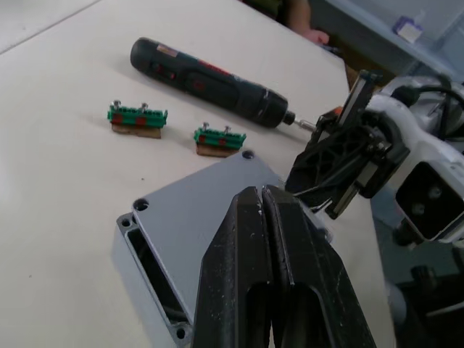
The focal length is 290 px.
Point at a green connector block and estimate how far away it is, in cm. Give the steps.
Position in the image: (210, 137)
Opposite edges: (194, 135), (243, 142)
Apparent size = √((243 − 194)² + (142 − 135)²) = 49 px
Real size ≈ 4.7 cm
Distance from the camera = focal length × real size / apparent size = 290 × 4.7 / 49 = 27.8 cm
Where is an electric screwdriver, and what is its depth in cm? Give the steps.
Position in the image: (171, 67)
Opposite edges: (216, 103), (229, 73)
Apparent size = √((229 − 216)² + (103 − 73)²) = 33 px
Real size ≈ 3.4 cm
Distance from the camera = focal length × real size / apparent size = 290 × 3.4 / 33 = 29.9 cm
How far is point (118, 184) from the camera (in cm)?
21.2
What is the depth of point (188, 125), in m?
0.283
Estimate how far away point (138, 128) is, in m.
0.250
